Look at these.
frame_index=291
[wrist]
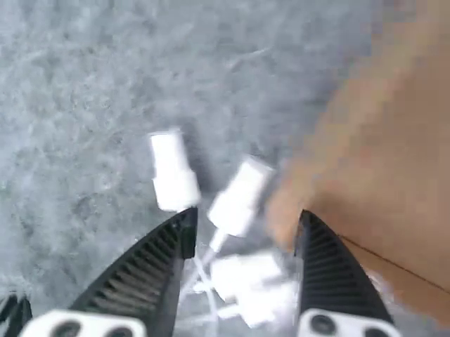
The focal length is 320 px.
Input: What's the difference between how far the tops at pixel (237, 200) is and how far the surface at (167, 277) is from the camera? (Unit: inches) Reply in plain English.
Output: The gap is 3.6 in.
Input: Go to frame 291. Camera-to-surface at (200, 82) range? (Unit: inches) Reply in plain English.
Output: 6.9 in from the camera.
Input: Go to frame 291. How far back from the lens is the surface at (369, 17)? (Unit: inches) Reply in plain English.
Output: Maybe 6.4 in.
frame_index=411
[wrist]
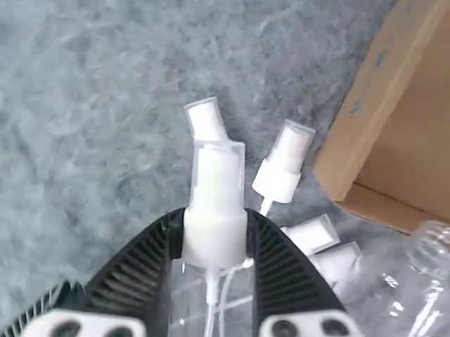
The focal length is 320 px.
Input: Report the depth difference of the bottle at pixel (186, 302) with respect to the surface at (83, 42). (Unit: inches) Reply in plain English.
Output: The gap is 1.5 in.
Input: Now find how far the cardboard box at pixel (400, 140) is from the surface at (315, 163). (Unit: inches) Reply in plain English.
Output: Close to 2.3 in.
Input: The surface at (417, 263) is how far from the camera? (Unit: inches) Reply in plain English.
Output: The surface at (417, 263) sits about 7.6 in away.
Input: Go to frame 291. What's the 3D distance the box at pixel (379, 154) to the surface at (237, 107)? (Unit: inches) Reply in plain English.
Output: Approximately 3.5 in.
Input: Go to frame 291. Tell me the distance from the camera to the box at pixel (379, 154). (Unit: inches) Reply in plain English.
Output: Roughly 7.3 in.
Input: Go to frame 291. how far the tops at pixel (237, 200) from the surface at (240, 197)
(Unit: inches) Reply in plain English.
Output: Roughly 0.1 in in a straight line.
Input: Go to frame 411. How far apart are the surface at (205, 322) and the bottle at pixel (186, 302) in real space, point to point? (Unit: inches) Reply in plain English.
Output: About 0.8 in, straight-line.
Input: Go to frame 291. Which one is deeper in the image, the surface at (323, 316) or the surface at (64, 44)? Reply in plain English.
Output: The surface at (64, 44), I'd say.
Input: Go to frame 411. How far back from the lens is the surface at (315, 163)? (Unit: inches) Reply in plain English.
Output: 7.5 in.
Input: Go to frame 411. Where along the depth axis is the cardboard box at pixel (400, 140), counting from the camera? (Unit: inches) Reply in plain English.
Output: Approximately 7.8 in.
